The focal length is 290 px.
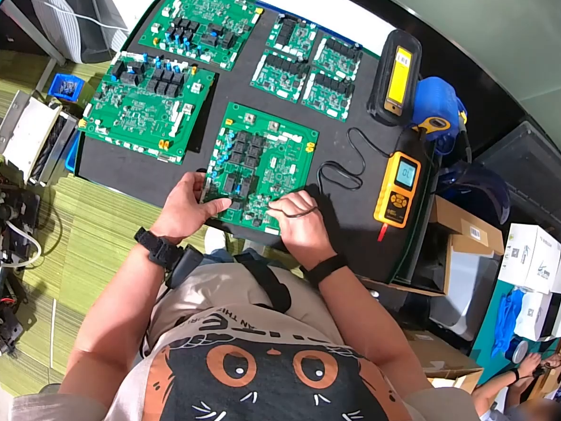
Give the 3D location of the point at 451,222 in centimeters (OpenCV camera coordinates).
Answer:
(45.1, 2.9, 67.1)

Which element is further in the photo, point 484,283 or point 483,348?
point 484,283

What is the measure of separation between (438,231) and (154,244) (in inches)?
37.52

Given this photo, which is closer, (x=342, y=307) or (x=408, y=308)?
(x=342, y=307)

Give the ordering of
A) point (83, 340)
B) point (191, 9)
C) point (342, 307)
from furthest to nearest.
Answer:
1. point (191, 9)
2. point (342, 307)
3. point (83, 340)

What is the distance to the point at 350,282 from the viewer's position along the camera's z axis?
1.364ft

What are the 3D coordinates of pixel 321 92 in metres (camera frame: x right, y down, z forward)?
(0.080, -0.229, 0.529)

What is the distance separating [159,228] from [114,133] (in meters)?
0.193

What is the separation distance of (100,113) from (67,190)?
1.089 m

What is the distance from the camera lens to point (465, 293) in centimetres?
100.4

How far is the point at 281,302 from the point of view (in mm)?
347

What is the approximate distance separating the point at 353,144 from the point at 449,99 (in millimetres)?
227

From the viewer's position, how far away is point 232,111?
0.484 meters

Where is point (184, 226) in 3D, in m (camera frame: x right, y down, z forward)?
(-0.131, 0.022, 0.384)

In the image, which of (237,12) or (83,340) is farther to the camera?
(237,12)

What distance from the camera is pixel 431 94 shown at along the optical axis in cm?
49.6

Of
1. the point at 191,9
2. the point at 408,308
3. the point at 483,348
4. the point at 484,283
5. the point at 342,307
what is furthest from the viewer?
the point at 408,308

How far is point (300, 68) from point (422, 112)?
257 millimetres

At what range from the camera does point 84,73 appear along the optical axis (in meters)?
1.131

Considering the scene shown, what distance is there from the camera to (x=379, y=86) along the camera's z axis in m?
0.524

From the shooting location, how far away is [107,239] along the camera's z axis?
1.221 metres

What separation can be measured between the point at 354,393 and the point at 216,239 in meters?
1.152

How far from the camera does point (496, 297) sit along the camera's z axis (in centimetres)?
77.0
